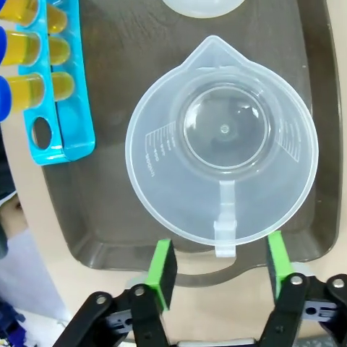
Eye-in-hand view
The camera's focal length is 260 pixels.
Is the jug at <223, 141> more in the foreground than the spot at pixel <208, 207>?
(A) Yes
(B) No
B
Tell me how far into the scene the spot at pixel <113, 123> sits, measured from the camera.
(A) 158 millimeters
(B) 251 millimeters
B
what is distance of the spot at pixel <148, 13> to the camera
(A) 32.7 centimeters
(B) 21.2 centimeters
B
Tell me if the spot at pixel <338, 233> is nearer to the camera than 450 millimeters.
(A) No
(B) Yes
B
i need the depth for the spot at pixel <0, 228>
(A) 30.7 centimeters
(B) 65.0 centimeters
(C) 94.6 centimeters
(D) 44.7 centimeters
D
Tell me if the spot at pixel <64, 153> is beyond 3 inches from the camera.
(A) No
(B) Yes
B
